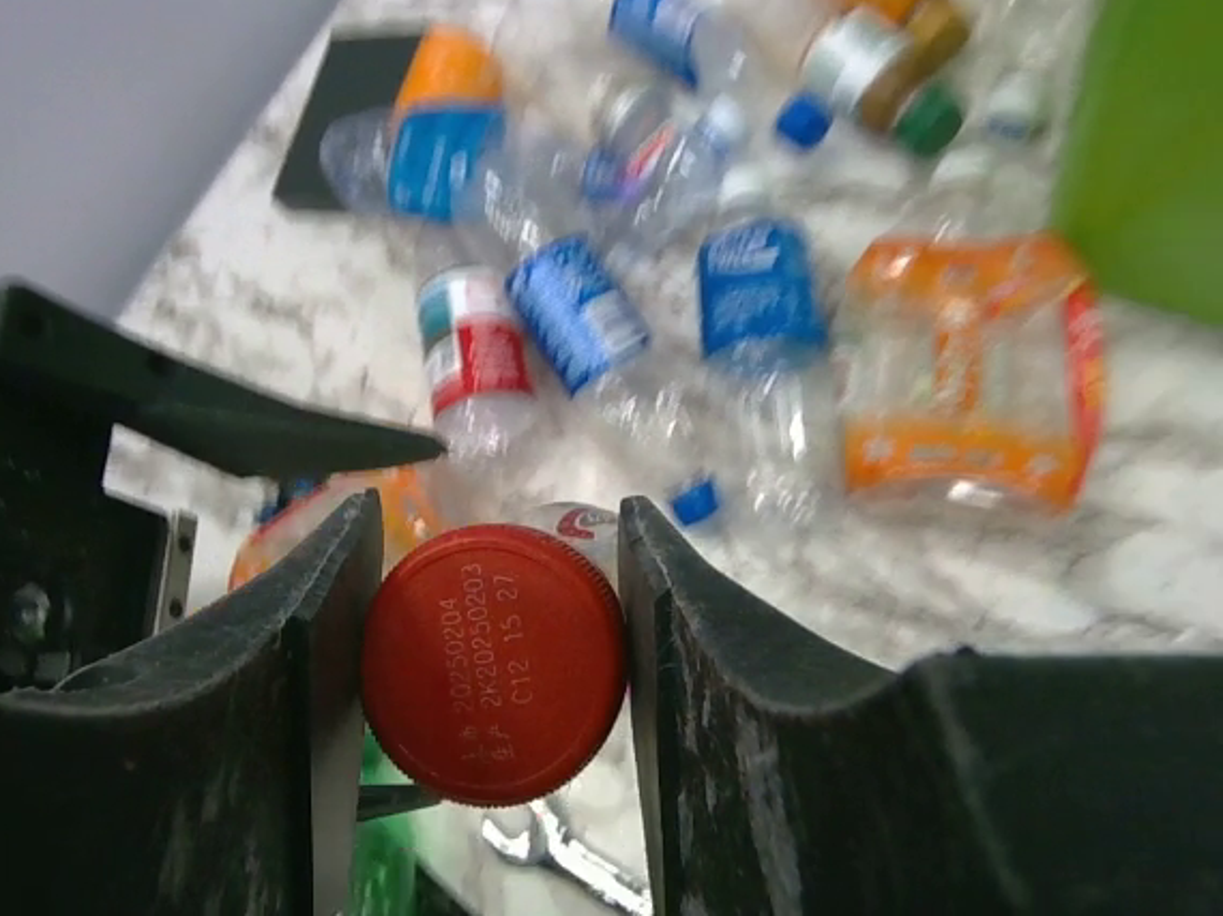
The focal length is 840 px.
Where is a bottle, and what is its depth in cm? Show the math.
Pixel: (848, 56)
Edge pixels: (818, 95), (876, 13)
Size in the image = √((876 − 818)² + (95 − 13)²) = 100 px
Real size ≈ 5.7 cm
Distance = focal length × real size ÷ size in the image = 840 × 5.7 ÷ 100 = 47.9 cm
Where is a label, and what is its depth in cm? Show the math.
Pixel: (582, 320)
Edge pixels: (536, 252), (613, 368)
Size in the image = √((613 − 536)² + (368 − 252)²) = 139 px
Real size ≈ 7.7 cm
Distance = focal length × real size ÷ size in the image = 840 × 7.7 ÷ 139 = 46.5 cm
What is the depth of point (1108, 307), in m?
0.438
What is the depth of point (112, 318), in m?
0.704
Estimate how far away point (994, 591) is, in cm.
41.4
